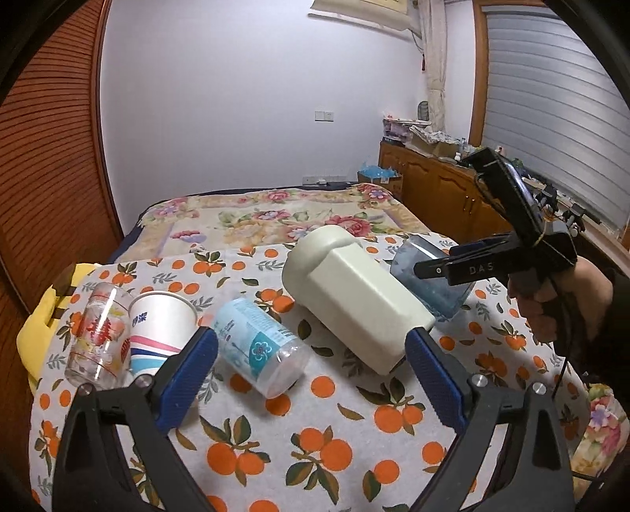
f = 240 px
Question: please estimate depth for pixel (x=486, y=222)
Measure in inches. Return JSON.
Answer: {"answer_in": 45.5}

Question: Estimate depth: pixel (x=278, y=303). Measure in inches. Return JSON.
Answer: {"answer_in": 10.5}

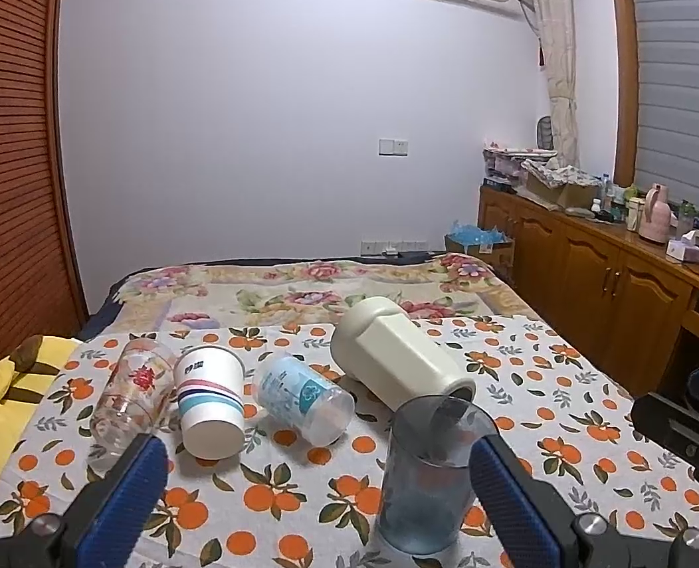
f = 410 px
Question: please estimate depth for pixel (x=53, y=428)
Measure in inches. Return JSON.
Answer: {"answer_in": 11.9}

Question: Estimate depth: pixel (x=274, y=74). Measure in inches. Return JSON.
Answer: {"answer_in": 76.5}

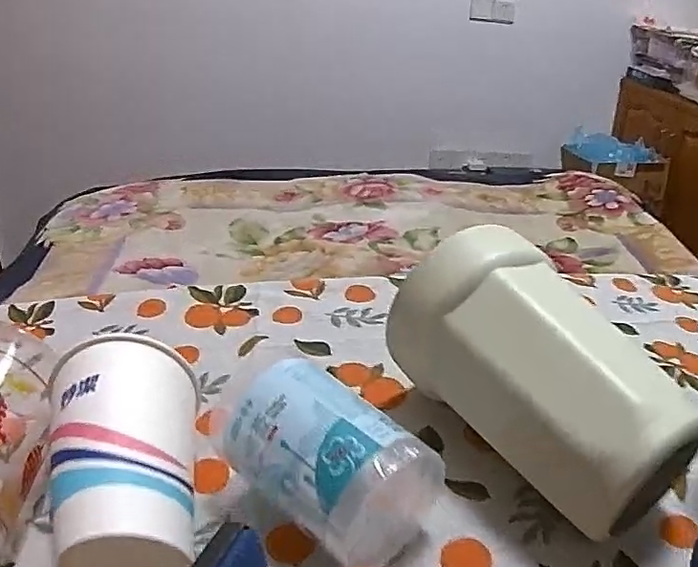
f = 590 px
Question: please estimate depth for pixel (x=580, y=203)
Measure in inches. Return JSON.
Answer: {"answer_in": 51.1}

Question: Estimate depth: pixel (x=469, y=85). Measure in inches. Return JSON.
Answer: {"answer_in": 82.4}

